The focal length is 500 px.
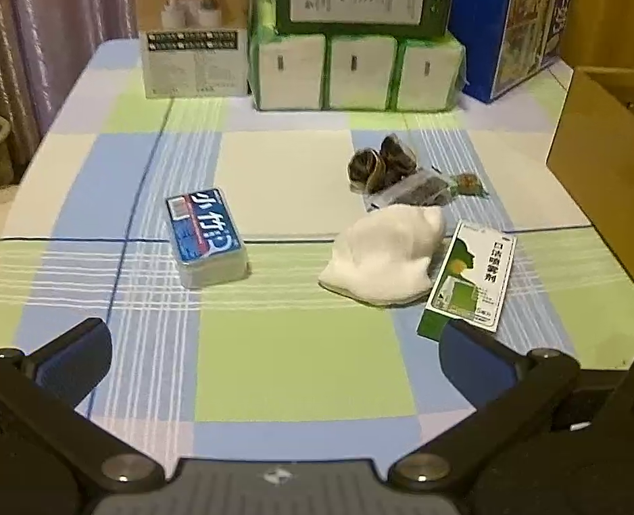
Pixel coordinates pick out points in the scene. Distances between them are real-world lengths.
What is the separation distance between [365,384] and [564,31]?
725 mm

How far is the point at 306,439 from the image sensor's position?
1.023 ft

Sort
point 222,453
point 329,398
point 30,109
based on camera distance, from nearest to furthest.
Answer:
1. point 222,453
2. point 329,398
3. point 30,109

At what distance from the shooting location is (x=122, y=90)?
1.967 feet

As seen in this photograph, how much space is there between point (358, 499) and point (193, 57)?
58.4 cm

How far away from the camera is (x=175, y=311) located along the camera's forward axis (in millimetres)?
378

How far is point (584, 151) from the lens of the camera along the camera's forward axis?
47.1cm

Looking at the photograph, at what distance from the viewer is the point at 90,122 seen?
1.789 feet

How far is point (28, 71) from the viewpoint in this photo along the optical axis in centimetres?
142.0

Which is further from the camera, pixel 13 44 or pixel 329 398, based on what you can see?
pixel 13 44

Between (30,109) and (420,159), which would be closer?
(420,159)

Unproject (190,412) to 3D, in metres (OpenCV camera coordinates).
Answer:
(-0.082, 0.105, 0.318)

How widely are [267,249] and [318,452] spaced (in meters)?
0.188

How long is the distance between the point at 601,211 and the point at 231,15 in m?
0.459

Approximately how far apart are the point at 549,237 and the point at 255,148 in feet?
1.054

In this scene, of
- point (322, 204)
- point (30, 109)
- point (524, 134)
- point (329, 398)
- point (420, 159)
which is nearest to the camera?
point (329, 398)

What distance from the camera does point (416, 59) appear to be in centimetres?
55.4

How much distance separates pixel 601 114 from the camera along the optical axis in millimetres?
431

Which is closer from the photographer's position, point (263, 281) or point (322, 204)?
point (263, 281)

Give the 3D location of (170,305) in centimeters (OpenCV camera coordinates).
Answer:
(-11.3, 3.8, 38.2)

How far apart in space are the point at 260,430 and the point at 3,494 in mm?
276

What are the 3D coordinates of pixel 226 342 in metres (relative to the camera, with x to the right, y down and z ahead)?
(-0.065, 0.063, 0.362)

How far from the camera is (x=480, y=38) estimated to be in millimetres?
587
